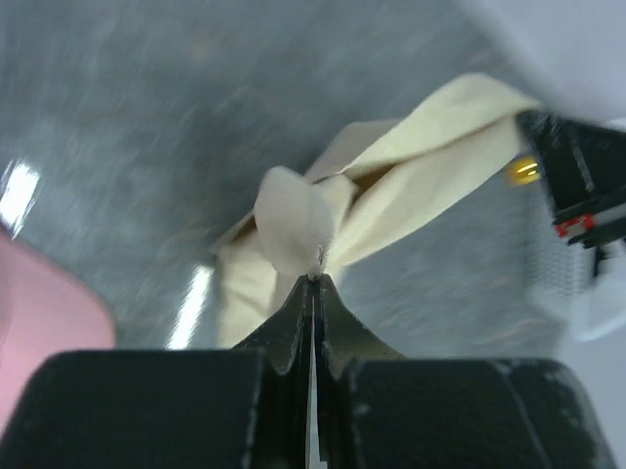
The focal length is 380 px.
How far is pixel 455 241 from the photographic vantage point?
61.0 cm

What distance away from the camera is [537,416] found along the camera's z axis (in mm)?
30

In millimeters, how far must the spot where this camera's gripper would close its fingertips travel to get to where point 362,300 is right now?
383

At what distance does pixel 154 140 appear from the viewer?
0.364 meters

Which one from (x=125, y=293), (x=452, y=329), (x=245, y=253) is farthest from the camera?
(x=452, y=329)

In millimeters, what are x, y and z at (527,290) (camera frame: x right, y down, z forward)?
(383, 100, 698)

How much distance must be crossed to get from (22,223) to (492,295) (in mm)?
674

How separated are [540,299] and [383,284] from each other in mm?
322

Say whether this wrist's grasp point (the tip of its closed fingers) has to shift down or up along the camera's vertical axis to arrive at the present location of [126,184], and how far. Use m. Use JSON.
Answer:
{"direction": "up", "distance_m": 0.067}

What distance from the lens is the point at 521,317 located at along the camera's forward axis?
0.737 m

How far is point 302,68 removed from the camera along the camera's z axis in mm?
439

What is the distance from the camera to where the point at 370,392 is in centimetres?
3.2

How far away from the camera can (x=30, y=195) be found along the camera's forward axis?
0.319m

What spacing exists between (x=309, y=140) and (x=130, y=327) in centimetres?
27.9

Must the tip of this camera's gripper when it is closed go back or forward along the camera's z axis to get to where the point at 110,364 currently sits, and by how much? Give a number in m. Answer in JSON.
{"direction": "back", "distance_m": 0.116}

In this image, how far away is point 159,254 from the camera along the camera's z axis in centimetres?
37.8

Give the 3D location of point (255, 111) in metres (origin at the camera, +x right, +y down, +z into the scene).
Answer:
(-0.068, -0.135, 0.415)

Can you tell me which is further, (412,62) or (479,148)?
(412,62)

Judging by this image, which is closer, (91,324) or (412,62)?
(91,324)

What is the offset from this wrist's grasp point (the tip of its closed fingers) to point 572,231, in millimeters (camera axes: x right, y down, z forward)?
(162, -22, 90)

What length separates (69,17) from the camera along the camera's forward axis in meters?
0.321

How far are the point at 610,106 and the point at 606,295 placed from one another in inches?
14.32

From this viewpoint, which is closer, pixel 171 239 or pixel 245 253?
pixel 171 239

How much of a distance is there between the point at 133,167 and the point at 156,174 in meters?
0.021

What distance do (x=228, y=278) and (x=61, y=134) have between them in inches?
8.02

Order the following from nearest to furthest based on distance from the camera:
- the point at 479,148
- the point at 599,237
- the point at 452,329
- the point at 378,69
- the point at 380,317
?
1. the point at 599,237
2. the point at 479,148
3. the point at 378,69
4. the point at 380,317
5. the point at 452,329

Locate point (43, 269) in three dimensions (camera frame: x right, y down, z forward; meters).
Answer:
(-0.237, 0.028, 0.327)
